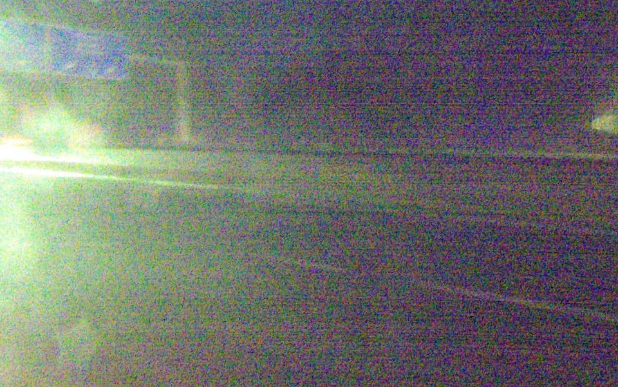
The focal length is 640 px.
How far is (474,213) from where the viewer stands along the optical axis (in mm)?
10503

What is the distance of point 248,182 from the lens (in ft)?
45.4

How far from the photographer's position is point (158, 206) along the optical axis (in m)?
11.6

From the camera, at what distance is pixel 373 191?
11.9 meters

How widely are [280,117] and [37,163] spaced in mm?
40253

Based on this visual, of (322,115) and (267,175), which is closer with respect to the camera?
(267,175)

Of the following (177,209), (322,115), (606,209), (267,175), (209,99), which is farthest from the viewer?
(209,99)

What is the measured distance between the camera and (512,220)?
9985 mm

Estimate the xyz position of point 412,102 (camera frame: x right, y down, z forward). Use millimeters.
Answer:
(7885, -6791, 49190)

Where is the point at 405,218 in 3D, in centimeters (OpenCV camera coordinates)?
(154, 38, 1061)

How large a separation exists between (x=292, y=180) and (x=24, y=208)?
5.15 metres

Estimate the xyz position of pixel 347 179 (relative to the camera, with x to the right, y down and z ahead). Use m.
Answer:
(0.71, -0.27, 12.36)

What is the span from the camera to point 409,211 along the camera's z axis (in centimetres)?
1060

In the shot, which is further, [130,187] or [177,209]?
[130,187]

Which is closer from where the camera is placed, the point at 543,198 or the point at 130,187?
the point at 543,198

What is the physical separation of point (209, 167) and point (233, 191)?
1201mm

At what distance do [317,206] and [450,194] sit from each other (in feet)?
7.44

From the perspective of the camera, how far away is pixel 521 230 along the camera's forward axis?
9.47m

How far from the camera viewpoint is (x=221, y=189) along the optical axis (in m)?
14.1

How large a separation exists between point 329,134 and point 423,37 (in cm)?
1342

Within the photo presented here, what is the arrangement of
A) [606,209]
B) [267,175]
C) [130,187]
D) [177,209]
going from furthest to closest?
[130,187] > [267,175] > [177,209] > [606,209]

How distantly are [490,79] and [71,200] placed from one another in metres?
49.4

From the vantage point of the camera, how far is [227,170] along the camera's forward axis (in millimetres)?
14393
